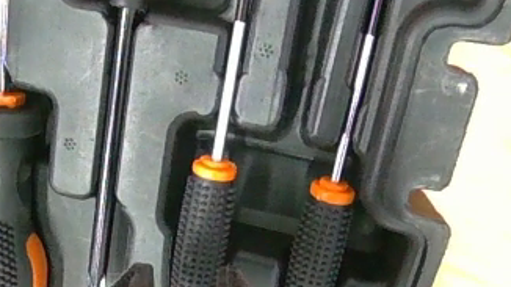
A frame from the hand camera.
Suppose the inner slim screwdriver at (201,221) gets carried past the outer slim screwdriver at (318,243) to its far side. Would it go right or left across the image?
right
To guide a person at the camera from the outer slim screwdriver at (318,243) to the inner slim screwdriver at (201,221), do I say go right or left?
left
